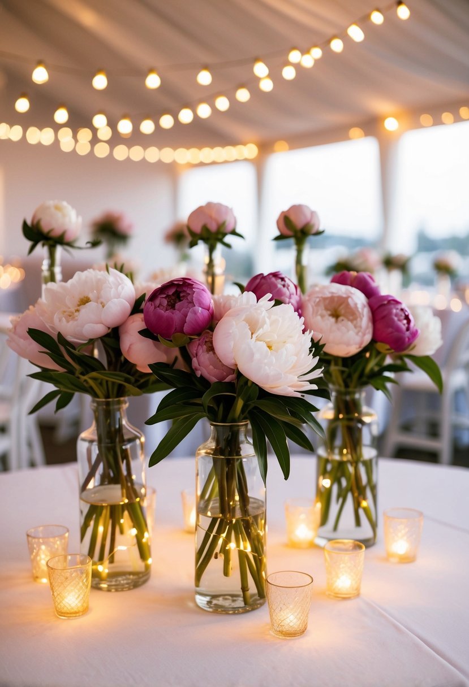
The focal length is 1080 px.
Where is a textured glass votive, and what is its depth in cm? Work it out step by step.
Pixel: (289, 601)
Edge pixels: (287, 637), (289, 570)
Apparent size = sqrt((289 - 287)**2 + (637 - 570)**2) = 67 px
Real size ~ 7.1 cm
Distance = focal length * real size / apparent size = 1080 * 7.1 / 67 = 114.4 cm
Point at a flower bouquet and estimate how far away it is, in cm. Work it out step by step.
Pixel: (232, 399)
Edge pixels: (229, 298), (238, 611)
Apparent size = sqrt((238 - 229)**2 + (611 - 298)**2) = 313 px
Real size ~ 33.9 cm
Distance = focal length * real size / apparent size = 1080 * 33.9 / 313 = 117.0 cm
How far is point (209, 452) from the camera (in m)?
1.201
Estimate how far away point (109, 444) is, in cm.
128.3
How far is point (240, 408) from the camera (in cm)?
116.5
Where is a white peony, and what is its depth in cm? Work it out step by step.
Pixel: (267, 347)
Edge pixels: (224, 316), (316, 387)
Apparent size = sqrt((316 - 224)**2 + (387 - 316)**2) = 116 px
Real size ~ 12.0 cm
Distance = focal length * real size / apparent size = 1080 * 12.0 / 116 = 111.7 cm
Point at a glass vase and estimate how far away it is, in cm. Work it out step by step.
Pixel: (229, 524)
Edge pixels: (228, 425), (231, 613)
Apparent size = sqrt((231 - 228)**2 + (613 - 425)**2) = 188 px
Real size ~ 21.0 cm
Distance = focal length * real size / apparent size = 1080 * 21.0 / 188 = 120.6 cm
